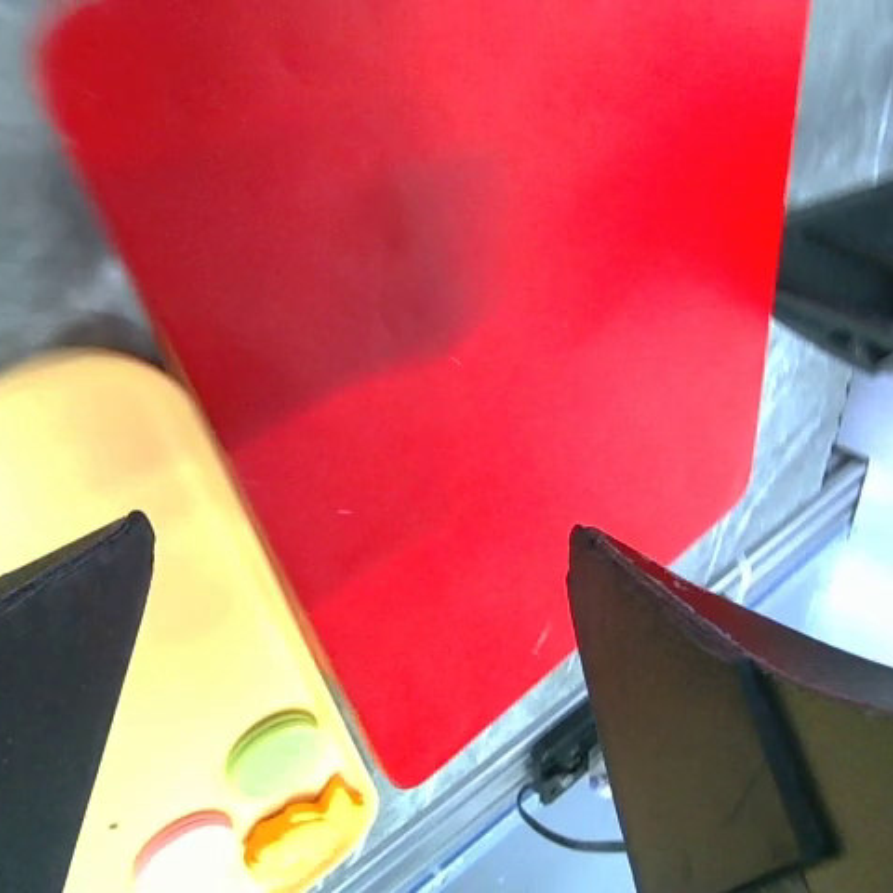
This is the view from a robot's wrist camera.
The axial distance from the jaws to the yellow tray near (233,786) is 0.5cm.
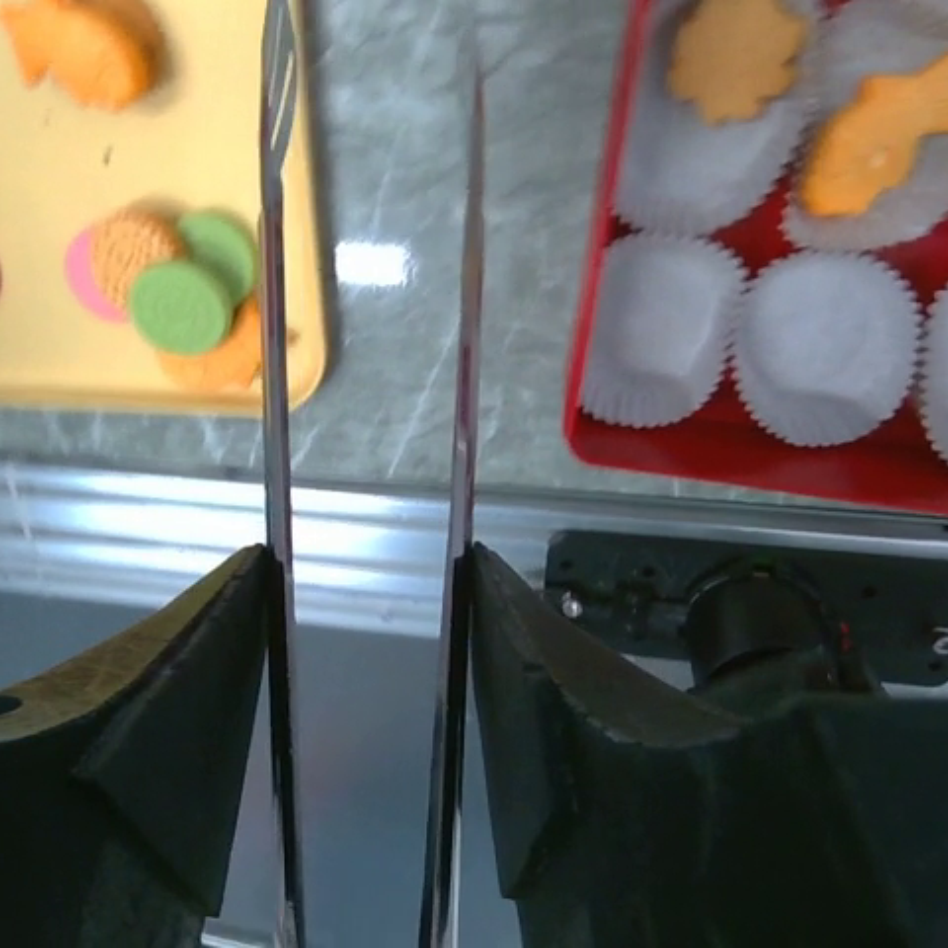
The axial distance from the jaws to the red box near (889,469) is 12.2cm.
